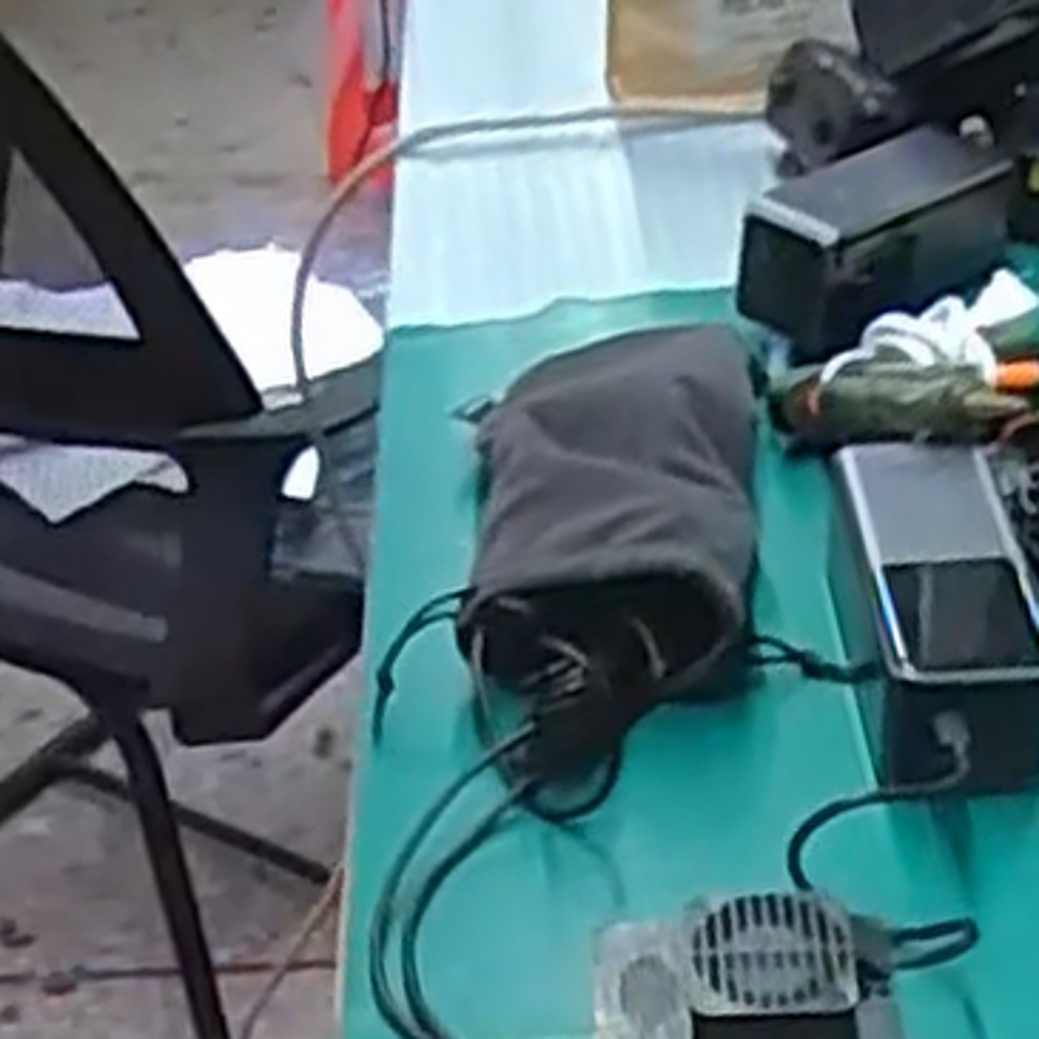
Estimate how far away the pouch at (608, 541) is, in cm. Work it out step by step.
Edge pixels: (594, 342), (594, 803)
Physical span ~ 16.2 cm
Span in pixels = 803 - 342 = 461 px
Focal length ~ 1930 px
Depth = focal length * physical span / span in pixels = 1930 * 16.2 / 461 = 67.8 cm
